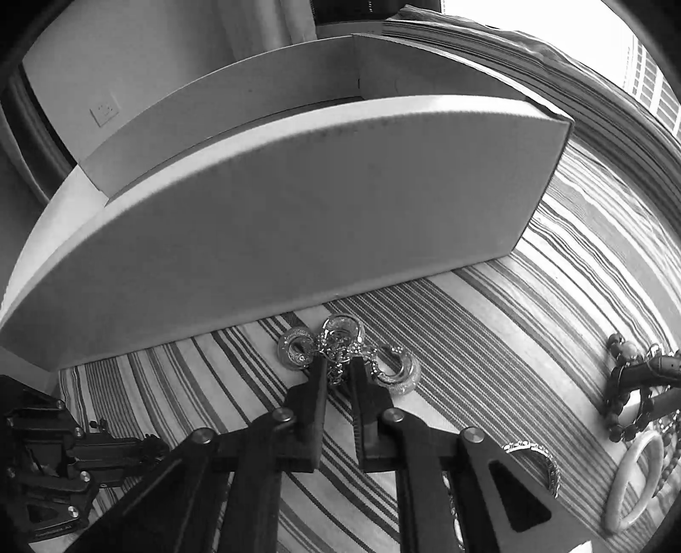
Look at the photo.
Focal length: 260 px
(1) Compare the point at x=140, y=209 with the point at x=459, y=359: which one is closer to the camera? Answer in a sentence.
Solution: Comparing the point at x=140, y=209 and the point at x=459, y=359, the smaller distance from the camera belongs to the point at x=140, y=209.
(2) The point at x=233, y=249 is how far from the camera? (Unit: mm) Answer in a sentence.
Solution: Seen from the camera, the point at x=233, y=249 lies at a depth of 89 mm.
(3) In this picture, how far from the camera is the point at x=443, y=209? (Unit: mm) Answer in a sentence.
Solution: The z-distance from the camera to the point at x=443, y=209 is 95 mm.
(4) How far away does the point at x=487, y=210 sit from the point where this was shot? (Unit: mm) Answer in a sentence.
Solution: In camera coordinates, the point at x=487, y=210 has a depth of 100 mm.
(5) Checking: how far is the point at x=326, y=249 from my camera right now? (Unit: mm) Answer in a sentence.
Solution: By my estimate, the point at x=326, y=249 is 103 mm from the camera.
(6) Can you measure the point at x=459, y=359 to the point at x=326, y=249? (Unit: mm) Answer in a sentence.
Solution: The direct distance between the point at x=459, y=359 and the point at x=326, y=249 works out to 80 mm.
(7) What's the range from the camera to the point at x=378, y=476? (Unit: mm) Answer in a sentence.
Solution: Relative to the camera, the point at x=378, y=476 sits at a depth of 94 mm.
